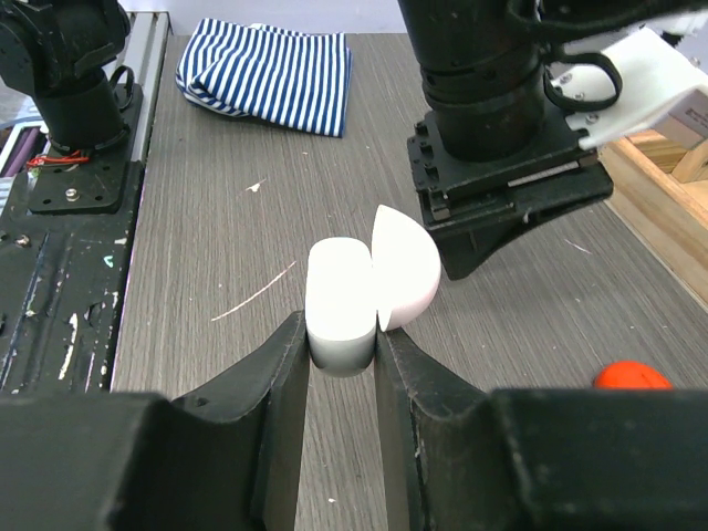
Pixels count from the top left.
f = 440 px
Compute the depth of pixel (144, 45) in camera coordinates. Use centimetres. Number only.
Answer:
54.7
Compute the norm of the vector from pixel (104, 343) to pixel (580, 363). Use centimetres. Number only.
Answer:
32.9
Find which of pixel (580, 363) and pixel (326, 356) lies farther from the camera.
Answer:
pixel (580, 363)
Find out if pixel (643, 257) is farther than 80 cm from the camera
Answer:
no
